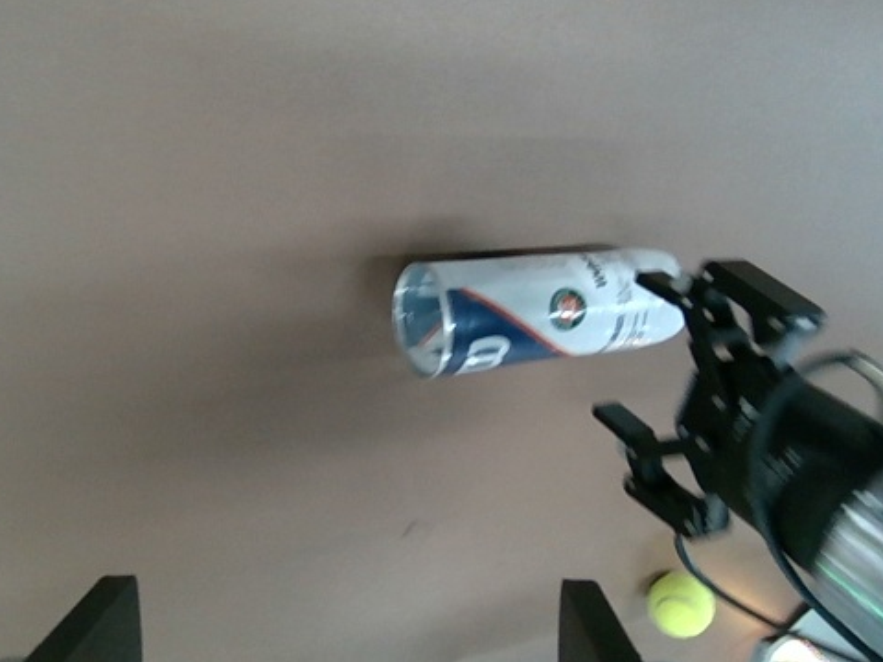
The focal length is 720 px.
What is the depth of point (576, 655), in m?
0.14
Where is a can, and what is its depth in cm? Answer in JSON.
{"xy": [468, 315], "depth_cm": 43.6}
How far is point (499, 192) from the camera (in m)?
0.50
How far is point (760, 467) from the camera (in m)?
0.35
